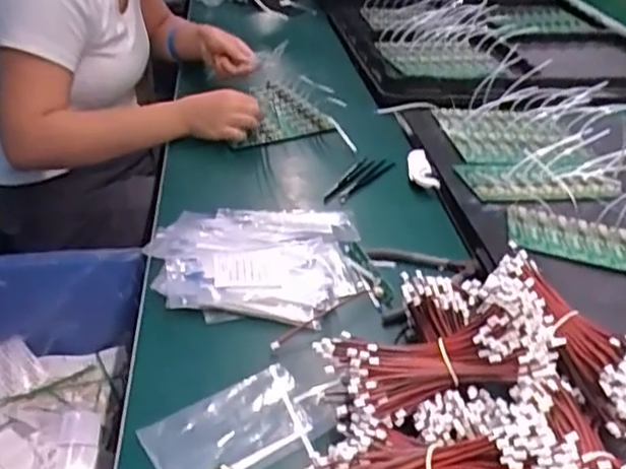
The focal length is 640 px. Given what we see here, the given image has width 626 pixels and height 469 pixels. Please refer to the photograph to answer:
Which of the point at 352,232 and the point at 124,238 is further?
the point at 124,238

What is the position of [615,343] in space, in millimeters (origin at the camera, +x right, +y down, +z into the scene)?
(228, 82, 483)

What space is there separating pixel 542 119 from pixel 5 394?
2.708 ft

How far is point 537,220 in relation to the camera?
0.689m

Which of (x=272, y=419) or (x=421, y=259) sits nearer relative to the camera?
(x=272, y=419)

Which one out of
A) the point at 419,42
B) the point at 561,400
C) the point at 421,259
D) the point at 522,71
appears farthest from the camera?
the point at 419,42

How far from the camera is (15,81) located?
2.693 ft

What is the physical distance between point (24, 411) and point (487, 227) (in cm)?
64.6

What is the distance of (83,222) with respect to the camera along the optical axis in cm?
95.9

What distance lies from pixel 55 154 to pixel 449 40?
0.684m

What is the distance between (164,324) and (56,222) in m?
0.459

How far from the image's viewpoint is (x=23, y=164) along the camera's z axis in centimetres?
93.8

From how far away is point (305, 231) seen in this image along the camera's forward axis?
68.8 centimetres

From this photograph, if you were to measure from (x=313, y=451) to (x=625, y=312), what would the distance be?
1.072 feet

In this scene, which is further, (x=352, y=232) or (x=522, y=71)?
(x=522, y=71)

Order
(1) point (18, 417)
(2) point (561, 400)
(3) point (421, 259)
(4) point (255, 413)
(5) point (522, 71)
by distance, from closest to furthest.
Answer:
(2) point (561, 400) < (4) point (255, 413) < (3) point (421, 259) < (1) point (18, 417) < (5) point (522, 71)

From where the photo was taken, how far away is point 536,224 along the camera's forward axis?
680 millimetres

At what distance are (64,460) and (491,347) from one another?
572 mm

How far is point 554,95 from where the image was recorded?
0.922 m

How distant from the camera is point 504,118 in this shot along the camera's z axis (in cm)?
92.3

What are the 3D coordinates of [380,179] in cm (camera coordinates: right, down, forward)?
(8.6, -7.0, 81.1)

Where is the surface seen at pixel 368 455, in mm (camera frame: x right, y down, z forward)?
(38, 152, 441)

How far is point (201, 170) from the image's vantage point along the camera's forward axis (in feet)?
2.738
